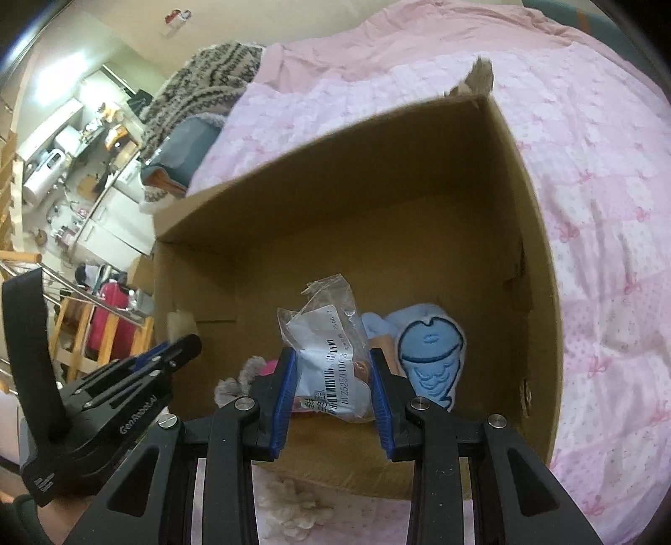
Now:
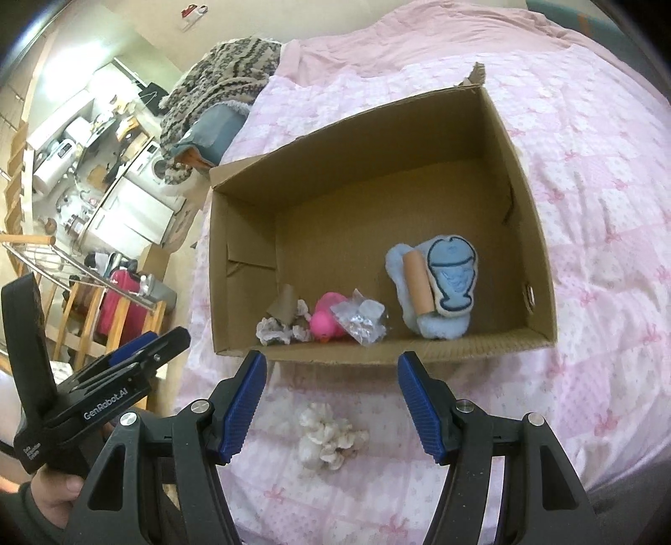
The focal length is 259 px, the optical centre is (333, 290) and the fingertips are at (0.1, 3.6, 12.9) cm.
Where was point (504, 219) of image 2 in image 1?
[507, 282]
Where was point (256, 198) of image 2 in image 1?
[213, 238]
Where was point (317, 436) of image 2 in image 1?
[277, 515]
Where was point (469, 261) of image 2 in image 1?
[454, 352]
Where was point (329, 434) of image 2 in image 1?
[288, 514]
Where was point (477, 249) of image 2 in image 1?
[465, 330]
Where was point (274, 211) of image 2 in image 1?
[234, 255]
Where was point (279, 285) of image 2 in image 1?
[240, 340]
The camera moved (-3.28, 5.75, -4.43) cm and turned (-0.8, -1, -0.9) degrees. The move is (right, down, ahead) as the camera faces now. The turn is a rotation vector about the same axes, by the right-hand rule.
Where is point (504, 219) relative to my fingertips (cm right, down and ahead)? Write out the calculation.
In image 1: (507, 282)
Lens distortion: too large to triangulate
Depth ≈ 19.0 cm
Right of the camera ≈ 15.4 cm
Down from the camera ≈ -6.4 cm
From the fingertips = (right, down, depth) − fingertips = (15.4, -6.4, 19.0) − (0.1, 3.6, 12.9) = (15.3, -10.0, 6.1) cm
If I closed now, would that point be between the fingertips? no
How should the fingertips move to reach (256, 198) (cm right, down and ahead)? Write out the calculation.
In image 1: (213, 238)
Lens distortion: too large to triangulate
Depth ≈ 28.8 cm
Right of the camera ≈ -9.4 cm
Down from the camera ≈ -11.1 cm
From the fingertips = (right, down, depth) − fingertips = (-9.4, -11.1, 28.8) − (0.1, 3.6, 12.9) = (-9.5, -14.7, 15.9) cm
If I closed now, would that point be between the fingertips? no
